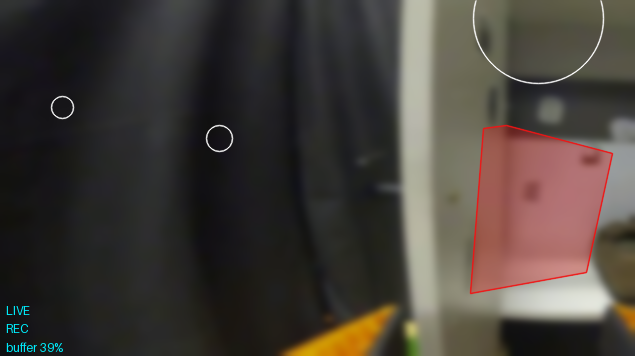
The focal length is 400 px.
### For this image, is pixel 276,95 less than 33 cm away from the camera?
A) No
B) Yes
A

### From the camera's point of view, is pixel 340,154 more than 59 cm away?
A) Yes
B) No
A

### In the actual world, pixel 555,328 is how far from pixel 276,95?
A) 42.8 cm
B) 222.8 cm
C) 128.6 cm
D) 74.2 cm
D

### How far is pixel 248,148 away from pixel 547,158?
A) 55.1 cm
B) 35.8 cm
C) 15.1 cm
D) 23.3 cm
A

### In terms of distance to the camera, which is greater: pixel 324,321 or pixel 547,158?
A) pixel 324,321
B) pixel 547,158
A

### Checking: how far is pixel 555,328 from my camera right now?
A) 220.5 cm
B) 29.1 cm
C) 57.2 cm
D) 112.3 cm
C

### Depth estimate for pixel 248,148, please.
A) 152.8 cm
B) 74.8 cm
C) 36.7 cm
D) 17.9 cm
B

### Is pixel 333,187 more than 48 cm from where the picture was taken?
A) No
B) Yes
B

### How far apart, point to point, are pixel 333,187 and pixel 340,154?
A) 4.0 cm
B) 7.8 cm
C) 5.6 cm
B

